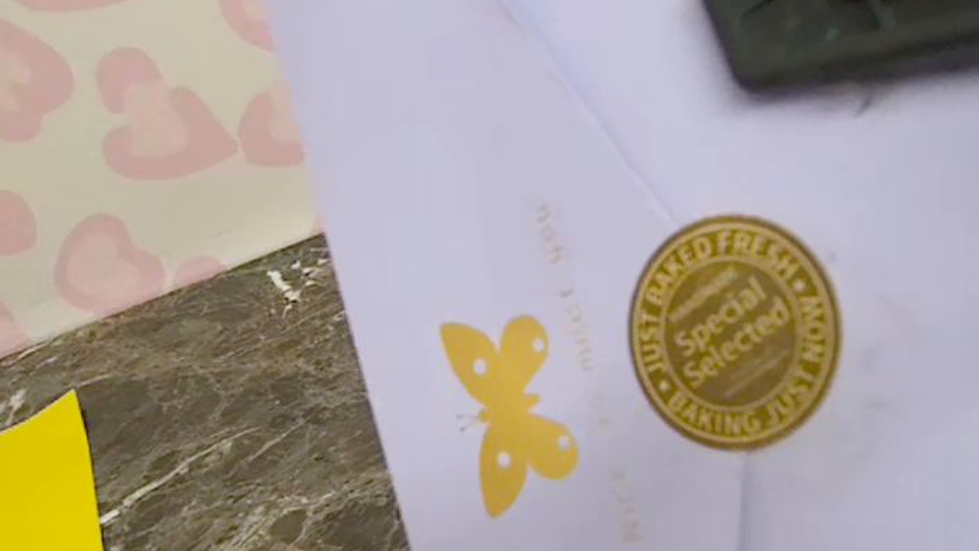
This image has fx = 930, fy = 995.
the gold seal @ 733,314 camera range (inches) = 4
